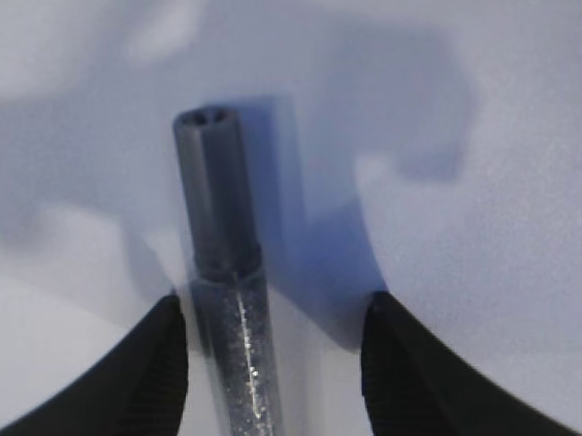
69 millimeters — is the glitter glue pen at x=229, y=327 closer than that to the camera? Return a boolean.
False
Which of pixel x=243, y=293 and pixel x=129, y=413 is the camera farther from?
Pixel x=243, y=293.
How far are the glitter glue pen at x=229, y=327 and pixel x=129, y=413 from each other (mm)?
Approx. 34 millimeters.
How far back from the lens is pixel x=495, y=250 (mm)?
Approx. 111 millimeters.
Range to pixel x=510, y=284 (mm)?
Approx. 116 millimeters.
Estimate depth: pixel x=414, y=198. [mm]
Approx. 105 millimeters.
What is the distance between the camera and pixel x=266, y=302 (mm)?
Approx. 111 millimeters.
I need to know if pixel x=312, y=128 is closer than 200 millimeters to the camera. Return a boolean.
True
